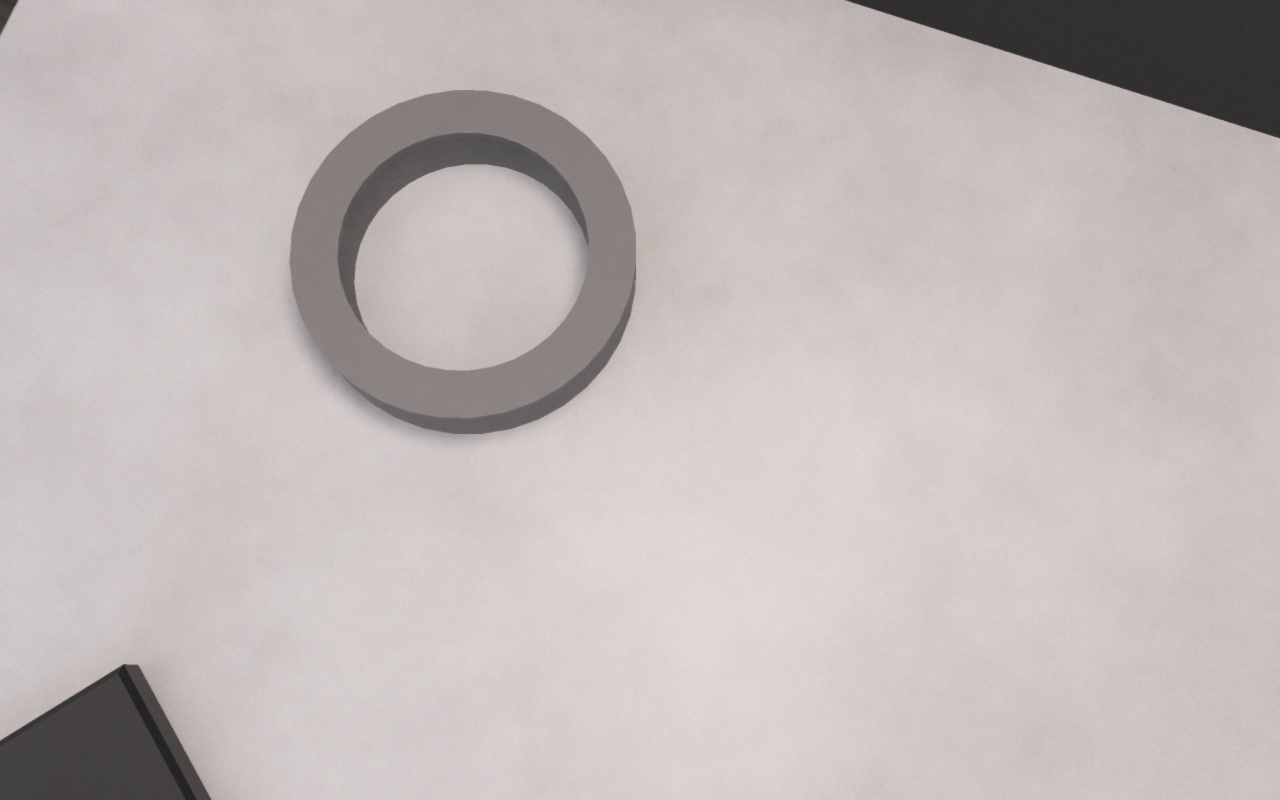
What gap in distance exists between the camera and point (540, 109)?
38.7 centimetres

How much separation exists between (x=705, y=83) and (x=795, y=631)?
0.182m

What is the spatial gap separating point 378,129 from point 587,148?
2.56 inches

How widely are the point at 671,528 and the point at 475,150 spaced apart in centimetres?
13.5

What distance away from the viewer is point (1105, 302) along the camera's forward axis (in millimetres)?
400

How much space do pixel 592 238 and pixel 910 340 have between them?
0.350ft

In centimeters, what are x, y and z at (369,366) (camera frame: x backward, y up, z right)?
(-36.8, 1.0, -8.0)

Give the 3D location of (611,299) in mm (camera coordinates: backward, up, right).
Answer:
(-374, 30, -9)

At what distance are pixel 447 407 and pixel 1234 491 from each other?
0.798ft

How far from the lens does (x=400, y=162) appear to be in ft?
1.282

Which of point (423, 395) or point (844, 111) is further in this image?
point (844, 111)

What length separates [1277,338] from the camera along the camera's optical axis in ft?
1.305

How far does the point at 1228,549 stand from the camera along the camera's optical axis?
0.383m

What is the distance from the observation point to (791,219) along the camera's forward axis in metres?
0.405

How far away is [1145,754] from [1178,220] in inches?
6.68

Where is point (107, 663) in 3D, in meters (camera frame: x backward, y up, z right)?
(-0.372, -0.079, -0.159)

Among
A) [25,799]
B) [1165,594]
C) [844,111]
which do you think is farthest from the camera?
[844,111]

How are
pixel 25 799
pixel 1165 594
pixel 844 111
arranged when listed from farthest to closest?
pixel 844 111
pixel 1165 594
pixel 25 799

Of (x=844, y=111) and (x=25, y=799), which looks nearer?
(x=25, y=799)

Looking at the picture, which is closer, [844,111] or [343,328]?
[343,328]

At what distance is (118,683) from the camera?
1.168 ft

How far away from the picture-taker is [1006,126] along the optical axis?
41.3cm

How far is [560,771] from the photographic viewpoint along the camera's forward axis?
14.42 inches
